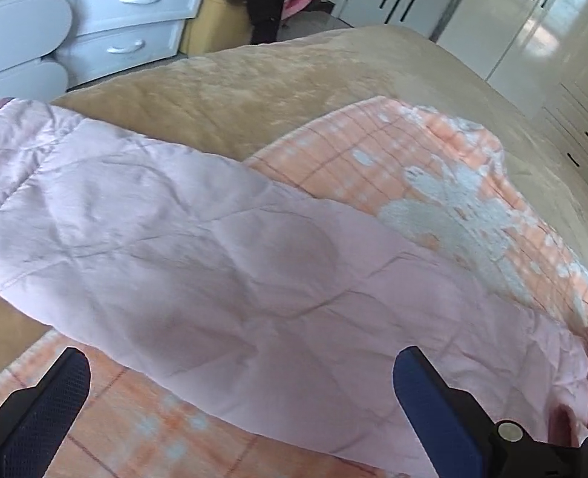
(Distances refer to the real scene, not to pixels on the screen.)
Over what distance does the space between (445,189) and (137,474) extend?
428 mm

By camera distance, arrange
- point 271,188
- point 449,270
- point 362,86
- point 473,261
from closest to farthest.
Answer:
point 271,188, point 449,270, point 473,261, point 362,86

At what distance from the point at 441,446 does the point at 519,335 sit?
0.918 feet

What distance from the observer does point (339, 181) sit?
0.336 metres

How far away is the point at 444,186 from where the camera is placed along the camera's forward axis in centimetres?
43.6

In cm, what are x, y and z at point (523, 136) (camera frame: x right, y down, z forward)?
(73.2, -31.9, 97.9)

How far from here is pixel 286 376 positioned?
174mm

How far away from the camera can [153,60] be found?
3.928 feet

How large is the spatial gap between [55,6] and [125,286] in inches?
34.38

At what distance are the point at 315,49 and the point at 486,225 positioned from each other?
375mm

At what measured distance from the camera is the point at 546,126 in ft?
6.404

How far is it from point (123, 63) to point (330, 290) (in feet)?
3.958

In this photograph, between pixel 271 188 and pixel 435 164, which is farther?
pixel 435 164

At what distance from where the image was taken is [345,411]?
6.87 inches

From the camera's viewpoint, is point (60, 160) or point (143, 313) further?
point (60, 160)

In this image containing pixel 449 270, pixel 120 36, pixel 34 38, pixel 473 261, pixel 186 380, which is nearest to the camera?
pixel 186 380

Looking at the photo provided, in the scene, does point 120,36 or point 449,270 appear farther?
point 120,36

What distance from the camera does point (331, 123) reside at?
15.58 inches

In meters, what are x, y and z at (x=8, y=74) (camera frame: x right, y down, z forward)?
(-0.662, -0.409, 0.633)

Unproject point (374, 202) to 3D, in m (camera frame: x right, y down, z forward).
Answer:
(0.076, -0.034, 0.345)

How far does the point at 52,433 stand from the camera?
0.226ft

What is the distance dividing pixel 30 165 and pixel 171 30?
1.224 metres

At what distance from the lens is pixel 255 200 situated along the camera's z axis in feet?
0.790
